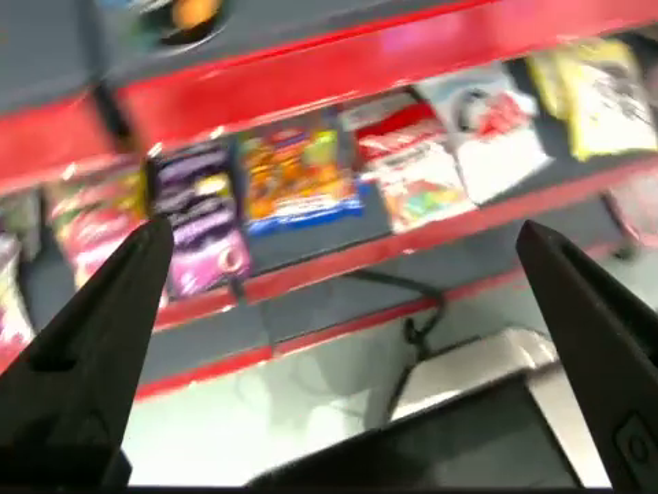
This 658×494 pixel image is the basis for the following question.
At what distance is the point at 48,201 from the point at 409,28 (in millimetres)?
592

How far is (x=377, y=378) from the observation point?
1.078 meters

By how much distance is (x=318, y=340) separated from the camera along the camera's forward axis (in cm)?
101.8

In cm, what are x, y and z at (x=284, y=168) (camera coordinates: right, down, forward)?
(-6.3, -11.0, 63.3)

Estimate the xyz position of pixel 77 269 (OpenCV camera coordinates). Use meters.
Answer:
(-0.349, 0.032, 0.608)

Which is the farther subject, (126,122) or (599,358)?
(126,122)

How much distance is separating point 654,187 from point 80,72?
1422 millimetres

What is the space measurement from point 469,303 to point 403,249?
51.8 centimetres

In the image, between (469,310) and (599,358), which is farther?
(469,310)

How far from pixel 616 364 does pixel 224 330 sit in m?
0.953

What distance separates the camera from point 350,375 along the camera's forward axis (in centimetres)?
107.4

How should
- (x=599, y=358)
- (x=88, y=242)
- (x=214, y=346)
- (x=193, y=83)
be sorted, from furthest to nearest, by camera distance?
(x=214, y=346), (x=88, y=242), (x=193, y=83), (x=599, y=358)

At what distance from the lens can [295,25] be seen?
0.783 ft

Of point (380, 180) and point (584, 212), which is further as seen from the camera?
point (584, 212)

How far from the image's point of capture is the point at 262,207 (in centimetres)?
61.6

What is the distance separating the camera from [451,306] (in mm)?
1102

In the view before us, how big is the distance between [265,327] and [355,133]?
0.516 meters

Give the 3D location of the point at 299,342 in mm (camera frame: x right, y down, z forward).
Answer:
(-68, 218, 1014)

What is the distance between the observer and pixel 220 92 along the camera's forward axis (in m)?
0.242

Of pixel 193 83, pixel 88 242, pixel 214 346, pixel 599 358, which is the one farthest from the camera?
pixel 214 346

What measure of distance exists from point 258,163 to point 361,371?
634 mm

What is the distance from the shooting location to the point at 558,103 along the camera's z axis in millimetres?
711

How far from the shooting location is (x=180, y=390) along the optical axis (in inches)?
40.59
